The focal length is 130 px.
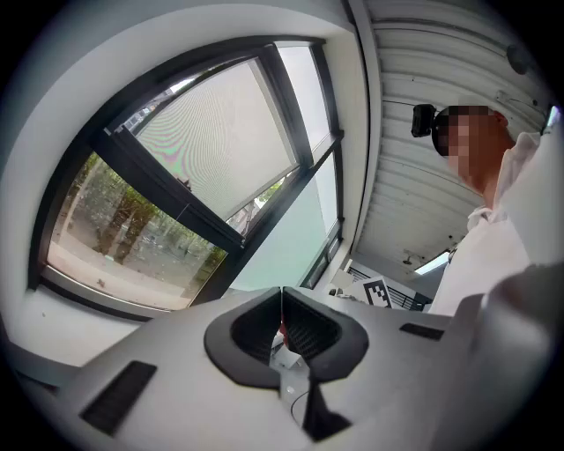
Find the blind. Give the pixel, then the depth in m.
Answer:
(224, 132), 0.643 m

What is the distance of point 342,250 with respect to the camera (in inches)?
124.32

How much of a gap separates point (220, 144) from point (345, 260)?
3.66 metres

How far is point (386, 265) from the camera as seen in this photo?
329.1cm

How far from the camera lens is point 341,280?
2.74 metres

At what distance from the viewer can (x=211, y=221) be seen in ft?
1.92

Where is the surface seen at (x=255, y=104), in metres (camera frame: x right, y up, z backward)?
(-0.147, 0.706, -0.617)

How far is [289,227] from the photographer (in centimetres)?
130.9

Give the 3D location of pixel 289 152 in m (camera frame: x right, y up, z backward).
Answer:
(0.071, 0.546, -0.938)

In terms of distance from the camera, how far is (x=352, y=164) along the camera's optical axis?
4.849 ft

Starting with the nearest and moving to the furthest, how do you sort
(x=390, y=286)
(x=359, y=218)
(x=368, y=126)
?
1. (x=368, y=126)
2. (x=359, y=218)
3. (x=390, y=286)

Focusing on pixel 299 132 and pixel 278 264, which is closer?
pixel 299 132

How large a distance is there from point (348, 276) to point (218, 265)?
291.0cm

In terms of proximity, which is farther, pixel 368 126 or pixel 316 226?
pixel 316 226

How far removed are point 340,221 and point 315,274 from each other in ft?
3.96

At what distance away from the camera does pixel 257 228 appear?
0.83 m

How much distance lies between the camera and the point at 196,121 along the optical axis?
1.741ft

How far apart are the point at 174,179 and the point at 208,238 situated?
1.040 ft
